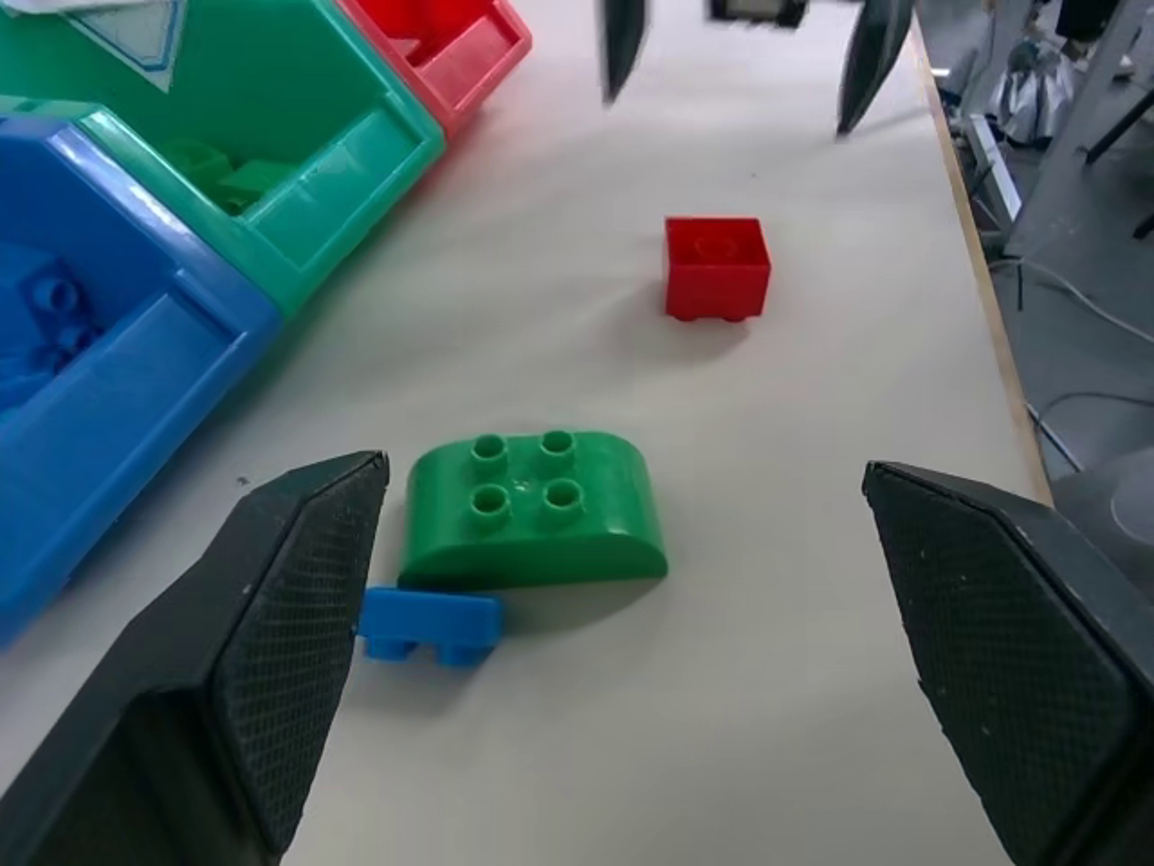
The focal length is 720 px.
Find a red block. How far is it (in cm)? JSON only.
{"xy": [718, 266], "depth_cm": 22.1}
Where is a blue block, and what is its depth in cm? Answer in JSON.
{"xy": [402, 621], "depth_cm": 14.4}
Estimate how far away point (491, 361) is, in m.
0.219
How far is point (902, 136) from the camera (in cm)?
31.8
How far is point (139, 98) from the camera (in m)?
0.288
